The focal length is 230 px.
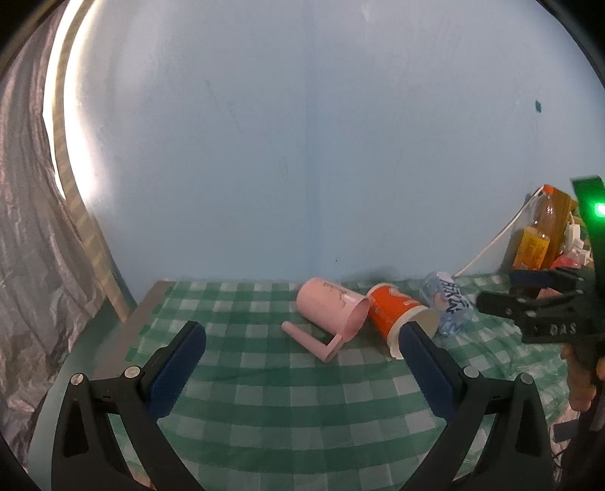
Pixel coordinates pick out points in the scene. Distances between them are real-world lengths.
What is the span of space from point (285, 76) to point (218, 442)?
0.512 meters

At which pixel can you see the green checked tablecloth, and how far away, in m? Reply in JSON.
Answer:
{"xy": [287, 397], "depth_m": 0.252}

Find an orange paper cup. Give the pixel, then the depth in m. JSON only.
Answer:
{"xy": [397, 319], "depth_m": 0.280}

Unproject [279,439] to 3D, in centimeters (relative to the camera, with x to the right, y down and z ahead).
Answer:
(-2.5, 20.9, 20.0)

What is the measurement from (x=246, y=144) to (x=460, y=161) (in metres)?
0.396

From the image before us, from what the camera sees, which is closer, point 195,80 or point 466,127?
point 195,80

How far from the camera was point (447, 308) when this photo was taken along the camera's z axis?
30.3 centimetres

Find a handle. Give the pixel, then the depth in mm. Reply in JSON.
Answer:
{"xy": [307, 342], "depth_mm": 316}

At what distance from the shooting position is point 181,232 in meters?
0.421

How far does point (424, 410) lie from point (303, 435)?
155 millimetres

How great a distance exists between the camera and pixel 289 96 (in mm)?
306

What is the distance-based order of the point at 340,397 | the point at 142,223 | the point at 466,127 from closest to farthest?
the point at 340,397
the point at 466,127
the point at 142,223

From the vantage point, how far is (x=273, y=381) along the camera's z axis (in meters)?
0.273

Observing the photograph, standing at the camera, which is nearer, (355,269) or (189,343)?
(189,343)

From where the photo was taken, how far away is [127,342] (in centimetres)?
30.1

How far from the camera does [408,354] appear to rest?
0.310ft

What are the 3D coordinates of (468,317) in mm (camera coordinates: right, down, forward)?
(274, 103, 298)

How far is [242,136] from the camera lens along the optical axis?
339 mm

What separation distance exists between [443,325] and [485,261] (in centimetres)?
29.5

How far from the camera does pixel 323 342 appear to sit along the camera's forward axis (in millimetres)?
334

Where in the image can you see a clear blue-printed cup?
(448, 308)
